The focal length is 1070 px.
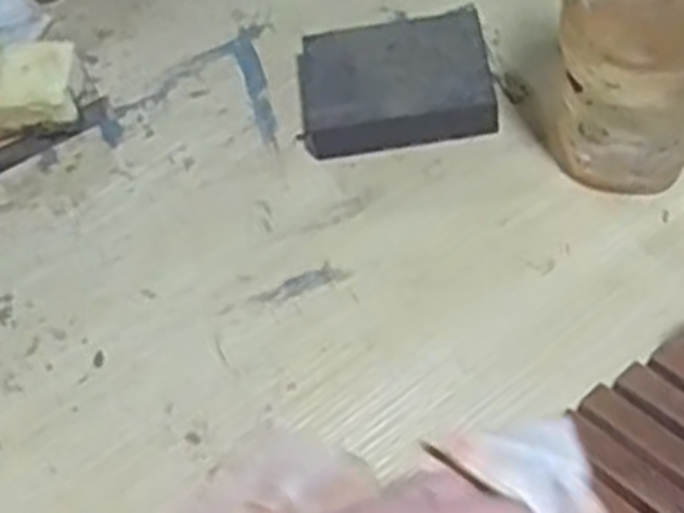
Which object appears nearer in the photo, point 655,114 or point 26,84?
point 655,114

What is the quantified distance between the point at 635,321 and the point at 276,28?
26.1 cm

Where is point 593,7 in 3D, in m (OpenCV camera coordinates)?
(0.103, -0.102, 0.428)

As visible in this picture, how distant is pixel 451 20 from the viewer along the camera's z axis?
22.51 inches

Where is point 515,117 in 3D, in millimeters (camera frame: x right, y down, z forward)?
(92, -74, 560)

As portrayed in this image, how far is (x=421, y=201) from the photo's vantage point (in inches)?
20.89

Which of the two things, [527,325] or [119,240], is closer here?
[527,325]

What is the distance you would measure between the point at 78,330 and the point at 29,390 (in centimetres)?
3.6

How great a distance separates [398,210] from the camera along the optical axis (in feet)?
1.75

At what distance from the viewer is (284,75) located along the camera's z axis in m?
0.58

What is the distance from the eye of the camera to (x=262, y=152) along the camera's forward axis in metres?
0.56

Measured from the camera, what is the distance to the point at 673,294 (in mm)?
500

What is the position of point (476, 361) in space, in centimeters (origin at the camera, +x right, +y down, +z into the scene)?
(6.2, 4.9, 49.2)

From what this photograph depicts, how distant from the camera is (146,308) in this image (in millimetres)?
529

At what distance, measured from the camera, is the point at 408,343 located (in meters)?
0.50

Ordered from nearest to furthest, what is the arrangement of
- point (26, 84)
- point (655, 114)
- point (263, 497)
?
1. point (263, 497)
2. point (655, 114)
3. point (26, 84)

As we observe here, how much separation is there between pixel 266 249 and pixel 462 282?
0.326ft

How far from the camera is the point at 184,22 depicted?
0.62 m

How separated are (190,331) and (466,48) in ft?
0.67

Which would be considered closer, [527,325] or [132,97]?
[527,325]

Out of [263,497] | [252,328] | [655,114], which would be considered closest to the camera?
[263,497]

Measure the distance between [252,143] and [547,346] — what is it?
0.19 m

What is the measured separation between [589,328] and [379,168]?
0.14 m
